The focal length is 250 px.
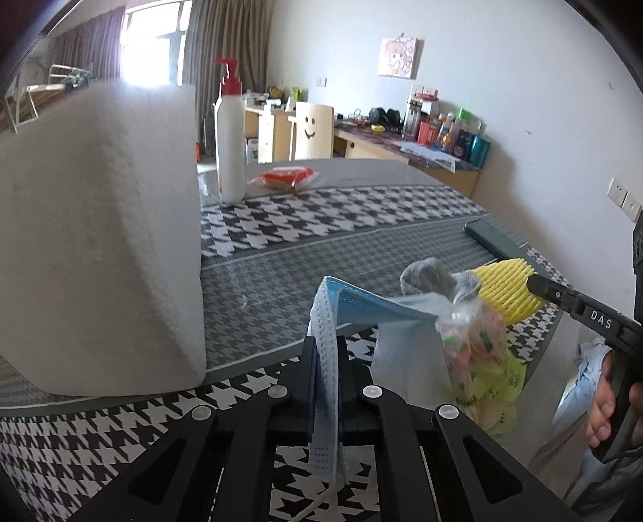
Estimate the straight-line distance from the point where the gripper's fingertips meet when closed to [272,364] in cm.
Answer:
4.7

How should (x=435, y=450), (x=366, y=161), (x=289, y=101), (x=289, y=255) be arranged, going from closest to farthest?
(x=435, y=450) → (x=289, y=255) → (x=366, y=161) → (x=289, y=101)

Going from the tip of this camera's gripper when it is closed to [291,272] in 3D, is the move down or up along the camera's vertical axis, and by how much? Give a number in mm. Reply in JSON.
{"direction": "up", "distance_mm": 42}

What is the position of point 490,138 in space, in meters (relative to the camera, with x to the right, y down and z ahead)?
(0.784, -0.663, 0.823)

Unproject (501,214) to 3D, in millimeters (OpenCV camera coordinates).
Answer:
(838, -311, 920)

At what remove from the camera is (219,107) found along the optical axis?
0.225 m

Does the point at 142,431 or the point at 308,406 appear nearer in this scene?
the point at 308,406

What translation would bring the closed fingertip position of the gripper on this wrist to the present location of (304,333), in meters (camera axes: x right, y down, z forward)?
(-0.014, 0.004, 0.046)

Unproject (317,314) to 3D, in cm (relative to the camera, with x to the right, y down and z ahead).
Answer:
(-0.3, 1.5, 10.9)

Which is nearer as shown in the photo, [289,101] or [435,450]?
[435,450]

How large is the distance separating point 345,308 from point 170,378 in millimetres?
107

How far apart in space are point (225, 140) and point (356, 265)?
215mm

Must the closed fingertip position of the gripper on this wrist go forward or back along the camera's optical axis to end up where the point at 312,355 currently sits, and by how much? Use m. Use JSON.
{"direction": "back", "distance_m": 0.031}

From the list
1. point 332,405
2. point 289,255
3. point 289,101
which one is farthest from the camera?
point 289,101

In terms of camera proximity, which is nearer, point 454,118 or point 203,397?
point 203,397

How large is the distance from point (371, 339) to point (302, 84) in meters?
2.730

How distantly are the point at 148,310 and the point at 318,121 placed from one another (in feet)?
3.766

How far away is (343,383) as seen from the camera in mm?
85

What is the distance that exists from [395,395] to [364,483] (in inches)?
3.14

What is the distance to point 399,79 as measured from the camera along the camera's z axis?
1091 mm

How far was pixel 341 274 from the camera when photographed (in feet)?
0.753

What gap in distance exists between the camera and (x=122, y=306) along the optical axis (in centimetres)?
7.2

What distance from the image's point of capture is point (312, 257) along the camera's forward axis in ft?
0.798

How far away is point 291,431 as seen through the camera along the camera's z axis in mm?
63

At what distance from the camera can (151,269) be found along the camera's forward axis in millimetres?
73

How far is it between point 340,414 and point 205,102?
147.29 inches

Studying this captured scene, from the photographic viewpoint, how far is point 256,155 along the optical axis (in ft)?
7.202
